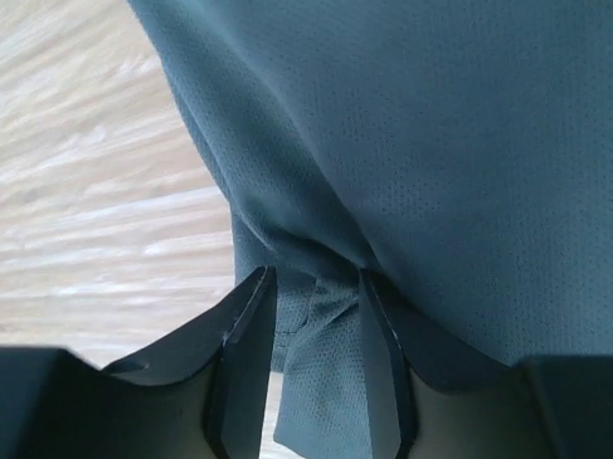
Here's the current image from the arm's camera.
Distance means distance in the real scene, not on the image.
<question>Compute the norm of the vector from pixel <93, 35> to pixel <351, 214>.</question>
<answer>approx 0.122 metres</answer>
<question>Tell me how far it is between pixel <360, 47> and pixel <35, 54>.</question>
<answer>Around 0.151 metres, point to point.</answer>
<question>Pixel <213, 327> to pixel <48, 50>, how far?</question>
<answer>That's roughly 0.162 metres.</answer>
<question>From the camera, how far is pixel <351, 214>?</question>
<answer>I'd estimate 0.140 metres.</answer>
